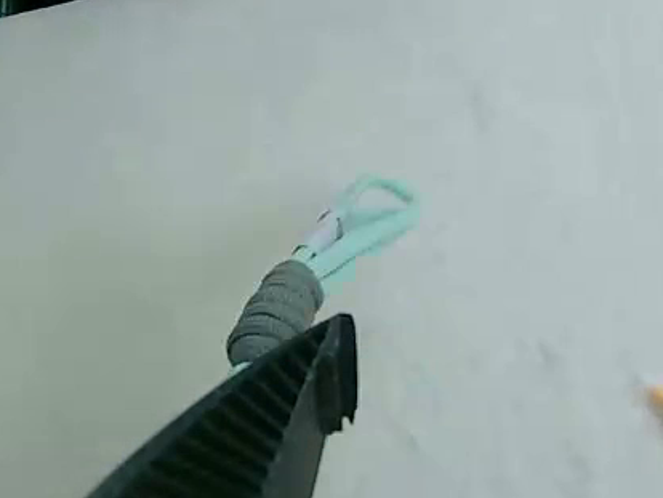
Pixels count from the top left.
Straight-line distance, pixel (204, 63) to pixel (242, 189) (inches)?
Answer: 2.9 in or so.
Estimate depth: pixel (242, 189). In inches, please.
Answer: About 13.9 in from the camera.
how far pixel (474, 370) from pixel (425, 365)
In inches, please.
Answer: 0.8 in or so.
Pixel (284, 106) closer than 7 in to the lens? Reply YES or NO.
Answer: NO
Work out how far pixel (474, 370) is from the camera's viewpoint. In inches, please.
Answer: It's roughly 12.2 in from the lens.
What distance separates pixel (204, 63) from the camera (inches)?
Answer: It's about 14.9 in away.
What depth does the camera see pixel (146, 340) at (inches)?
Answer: 13.6 in from the camera.
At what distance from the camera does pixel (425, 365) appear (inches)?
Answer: 12.3 in, roughly.
